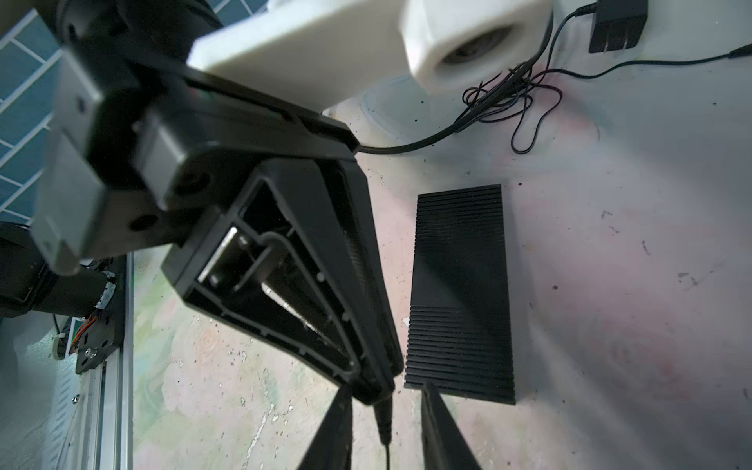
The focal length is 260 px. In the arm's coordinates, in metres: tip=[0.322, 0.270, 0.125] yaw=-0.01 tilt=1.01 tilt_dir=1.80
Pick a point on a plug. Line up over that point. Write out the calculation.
Plug: pixel (384, 419)
Where the gripper would land: (379, 397)
Offset right in the image ≈ 0.001 m
Offset up in the image ≈ -0.006 m
Image right, in the arm's axes = (cos(yaw), sin(yaw)) = (cos(-0.01), sin(-0.01)) = (1.000, -0.010)
Image up, in the arm's axes = (-sin(yaw), cos(yaw)) = (0.010, 1.000)
Move = offset right * image right + offset up * image up = 0.001 * (1.000, -0.010) + (-0.006) * (0.010, 1.000) = (0.001, -0.006) m
Target = tip + move = (0.322, 0.270) + (0.001, -0.006) = (0.323, 0.264) m
Distance to move = sqrt(0.001^2 + (-0.006)^2) = 0.006 m
Lined up before moving (within 0.02 m)? 0.006 < 0.02, so yes
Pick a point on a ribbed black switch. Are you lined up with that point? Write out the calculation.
Ribbed black switch: pixel (459, 293)
Where the gripper would land: (379, 397)
Offset right in the image ≈ 0.027 m
Offset up in the image ≈ 0.059 m
Image right, in the arm's axes = (cos(yaw), sin(yaw)) = (cos(-0.01), sin(-0.01)) = (1.000, -0.010)
Image up, in the arm's axes = (-sin(yaw), cos(yaw)) = (0.010, 1.000)
Move = offset right * image right + offset up * image up = 0.027 * (1.000, -0.010) + 0.059 * (0.010, 1.000) = (0.028, 0.059) m
Target = tip + move = (0.322, 0.270) + (0.028, 0.059) = (0.350, 0.329) m
Distance to move = sqrt(0.028^2 + 0.059^2) = 0.065 m
Lined up (within 0.02 m)? 0.065 >= 0.02, so no
